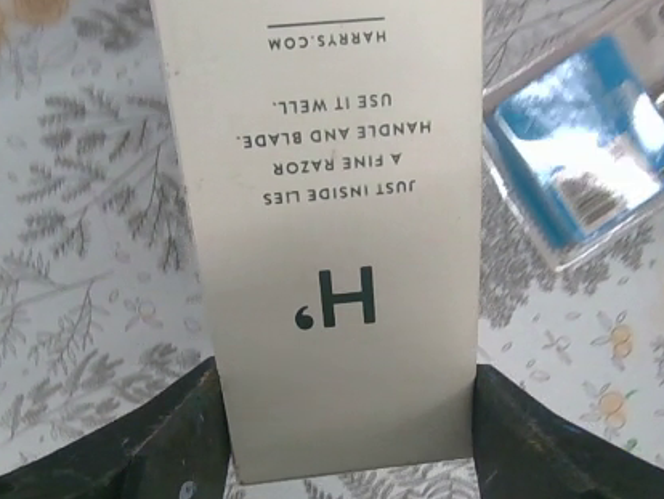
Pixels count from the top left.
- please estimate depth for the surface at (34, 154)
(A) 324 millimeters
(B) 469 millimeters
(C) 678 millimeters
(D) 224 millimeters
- (A) 324 millimeters
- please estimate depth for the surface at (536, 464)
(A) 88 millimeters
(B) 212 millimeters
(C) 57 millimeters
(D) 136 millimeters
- (A) 88 millimeters
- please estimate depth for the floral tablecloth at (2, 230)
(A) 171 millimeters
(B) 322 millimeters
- (B) 322 millimeters
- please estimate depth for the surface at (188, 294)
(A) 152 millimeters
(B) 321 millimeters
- (B) 321 millimeters
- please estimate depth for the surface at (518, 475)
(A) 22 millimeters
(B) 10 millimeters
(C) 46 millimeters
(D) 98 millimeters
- (D) 98 millimeters
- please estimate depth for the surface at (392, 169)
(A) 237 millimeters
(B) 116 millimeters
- (B) 116 millimeters
